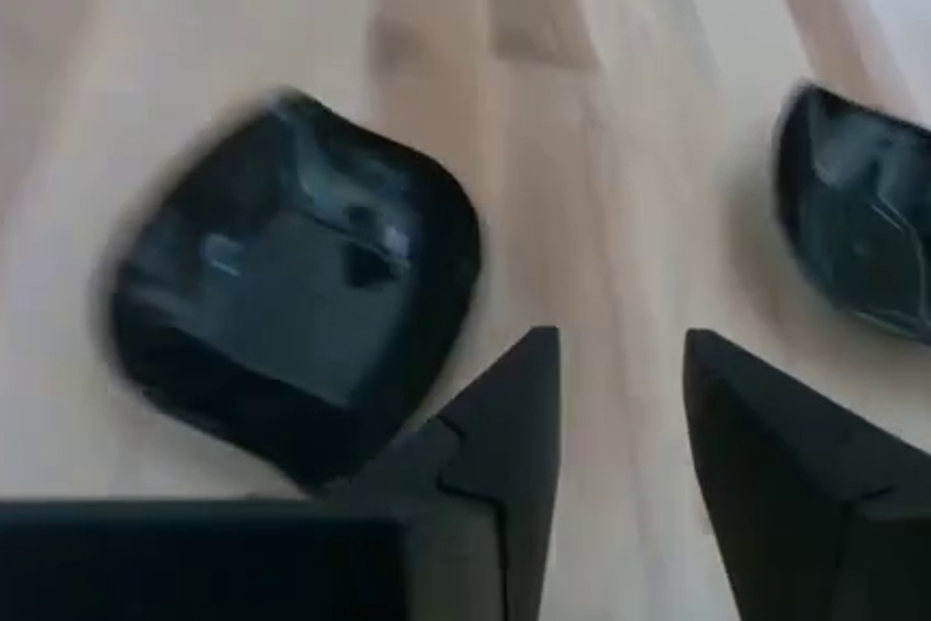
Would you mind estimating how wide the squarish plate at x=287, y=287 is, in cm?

8.0cm

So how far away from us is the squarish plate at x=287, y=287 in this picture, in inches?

7.4in

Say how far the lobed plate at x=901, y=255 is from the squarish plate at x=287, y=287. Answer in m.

0.181m

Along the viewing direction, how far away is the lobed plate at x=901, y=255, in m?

0.216m

